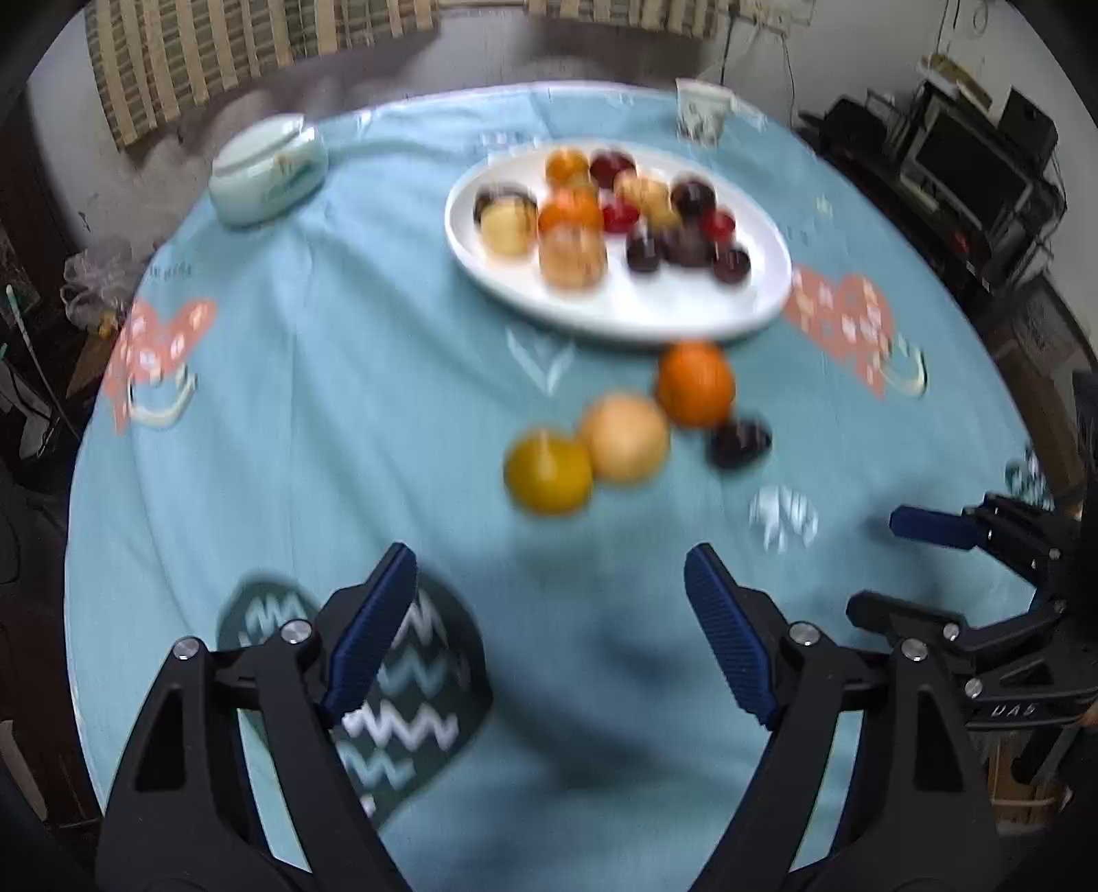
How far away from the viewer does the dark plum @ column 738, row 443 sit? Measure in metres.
0.191 metres

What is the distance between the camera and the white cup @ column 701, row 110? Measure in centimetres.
35.8 centimetres

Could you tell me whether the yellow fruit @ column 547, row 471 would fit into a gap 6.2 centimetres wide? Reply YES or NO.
YES

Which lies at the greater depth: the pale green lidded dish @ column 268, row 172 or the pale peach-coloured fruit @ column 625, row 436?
The pale green lidded dish

